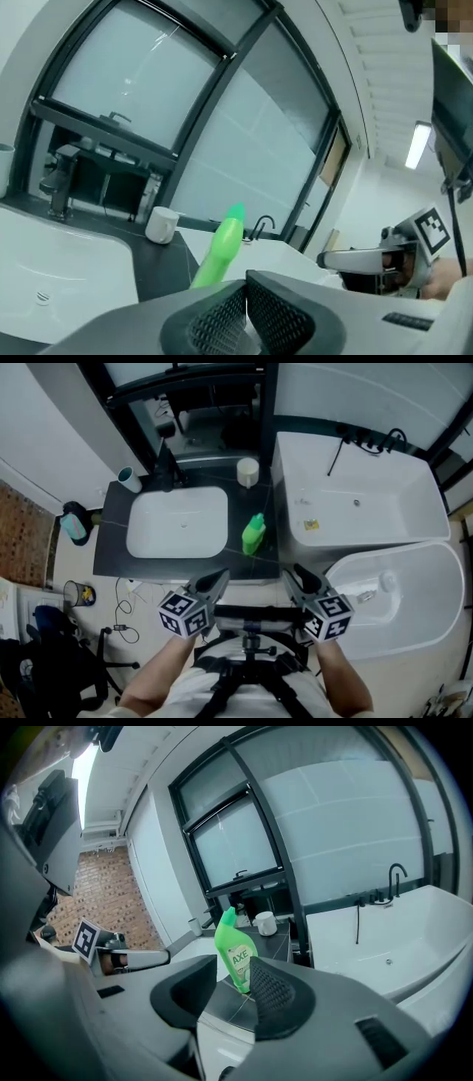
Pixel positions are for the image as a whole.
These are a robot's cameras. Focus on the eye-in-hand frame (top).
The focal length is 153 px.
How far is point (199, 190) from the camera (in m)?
1.105
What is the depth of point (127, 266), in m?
0.270
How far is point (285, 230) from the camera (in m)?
2.005
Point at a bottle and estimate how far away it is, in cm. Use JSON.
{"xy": [219, 256], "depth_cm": 19.5}
